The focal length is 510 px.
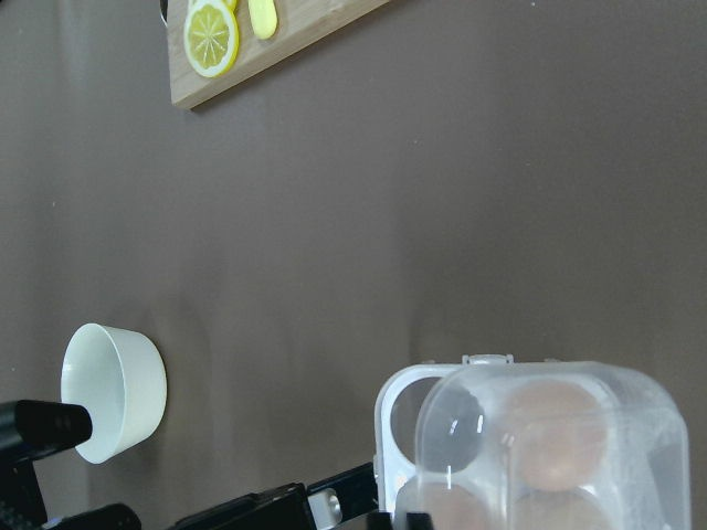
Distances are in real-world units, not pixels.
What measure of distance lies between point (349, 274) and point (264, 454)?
0.153 metres

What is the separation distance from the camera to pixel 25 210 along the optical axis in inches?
26.13

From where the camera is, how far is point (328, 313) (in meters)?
0.342

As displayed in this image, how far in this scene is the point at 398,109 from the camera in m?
0.313

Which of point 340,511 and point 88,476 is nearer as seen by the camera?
point 340,511

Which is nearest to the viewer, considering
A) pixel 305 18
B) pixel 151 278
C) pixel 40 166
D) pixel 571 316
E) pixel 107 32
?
pixel 571 316

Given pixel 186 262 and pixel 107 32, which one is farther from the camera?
pixel 107 32

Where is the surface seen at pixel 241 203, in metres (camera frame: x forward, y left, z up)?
(0.401, 0.089, 0.047)

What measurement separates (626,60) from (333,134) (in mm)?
178

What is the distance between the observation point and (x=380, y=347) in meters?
0.315

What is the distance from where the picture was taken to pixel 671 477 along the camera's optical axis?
20.8 cm

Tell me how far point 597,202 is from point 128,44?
1.577 ft

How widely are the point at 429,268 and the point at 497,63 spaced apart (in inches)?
4.65

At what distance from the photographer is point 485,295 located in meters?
0.275

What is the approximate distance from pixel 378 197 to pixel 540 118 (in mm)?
105

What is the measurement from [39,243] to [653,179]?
0.666 m

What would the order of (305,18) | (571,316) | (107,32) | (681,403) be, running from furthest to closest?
(107,32) → (305,18) → (571,316) → (681,403)

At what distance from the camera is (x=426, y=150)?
30.0 cm

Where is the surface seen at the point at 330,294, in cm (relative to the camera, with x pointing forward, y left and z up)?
(34.1, 1.6, -2.1)

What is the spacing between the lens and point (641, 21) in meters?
0.234

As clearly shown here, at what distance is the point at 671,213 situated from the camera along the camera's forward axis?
22.4cm

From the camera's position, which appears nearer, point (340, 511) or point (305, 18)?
point (340, 511)

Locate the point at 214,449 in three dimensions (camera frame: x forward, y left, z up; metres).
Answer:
(0.409, 0.112, -0.150)
